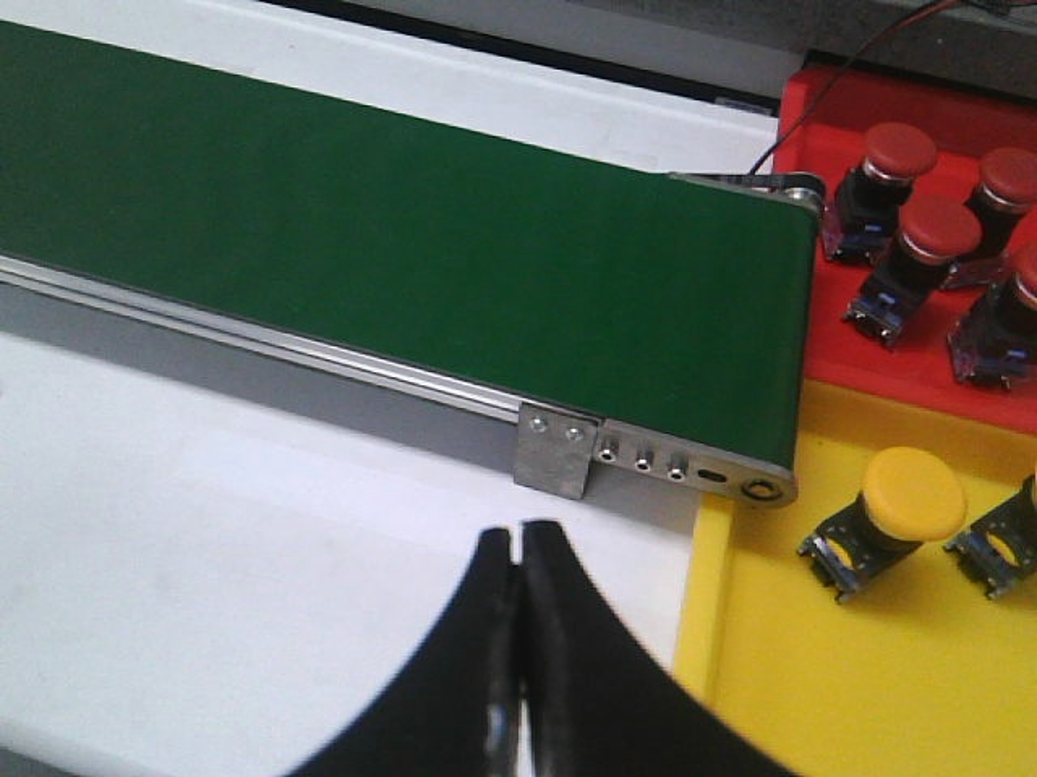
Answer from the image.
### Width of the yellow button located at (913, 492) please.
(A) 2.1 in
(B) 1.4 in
(B) 1.4 in

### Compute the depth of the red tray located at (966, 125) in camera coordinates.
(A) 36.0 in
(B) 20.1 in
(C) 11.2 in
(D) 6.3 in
(B) 20.1 in

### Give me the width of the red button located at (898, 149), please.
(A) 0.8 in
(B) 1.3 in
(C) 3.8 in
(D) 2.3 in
(B) 1.3 in

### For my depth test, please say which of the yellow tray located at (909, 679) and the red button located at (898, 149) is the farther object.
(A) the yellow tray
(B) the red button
(B) the red button

